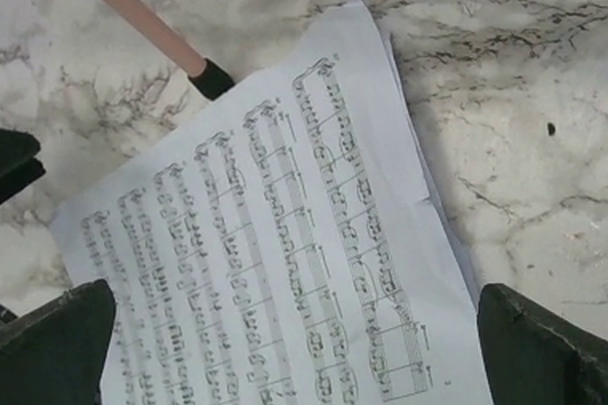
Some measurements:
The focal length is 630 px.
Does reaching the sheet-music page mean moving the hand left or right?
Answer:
Left.
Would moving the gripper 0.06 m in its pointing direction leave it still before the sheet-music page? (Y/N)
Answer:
Y.
